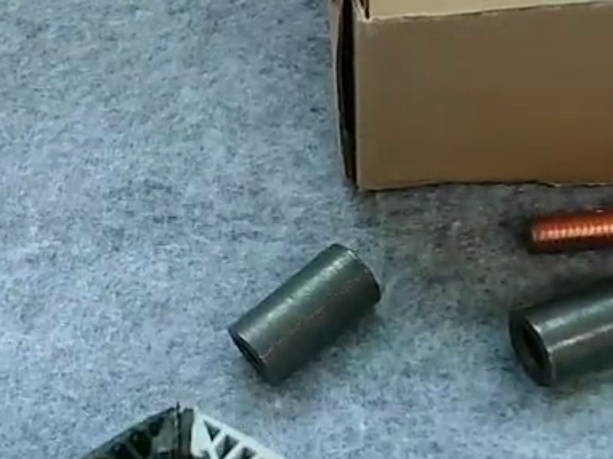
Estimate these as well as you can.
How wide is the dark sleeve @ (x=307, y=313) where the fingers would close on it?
0.017 m.
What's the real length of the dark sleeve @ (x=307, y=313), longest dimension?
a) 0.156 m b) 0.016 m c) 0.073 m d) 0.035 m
d
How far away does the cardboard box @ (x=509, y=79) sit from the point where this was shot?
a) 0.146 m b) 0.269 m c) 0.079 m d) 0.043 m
a
